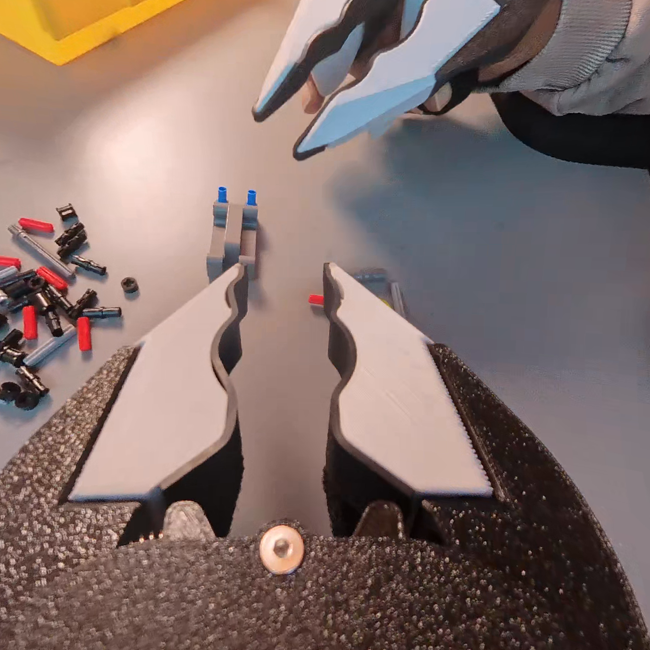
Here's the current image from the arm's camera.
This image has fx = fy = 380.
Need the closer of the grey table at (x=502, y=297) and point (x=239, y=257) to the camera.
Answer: point (x=239, y=257)
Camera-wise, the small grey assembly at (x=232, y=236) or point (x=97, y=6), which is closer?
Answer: small grey assembly at (x=232, y=236)
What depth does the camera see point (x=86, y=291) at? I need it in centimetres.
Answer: 17.1
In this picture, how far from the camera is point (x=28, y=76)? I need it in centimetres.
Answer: 22.6
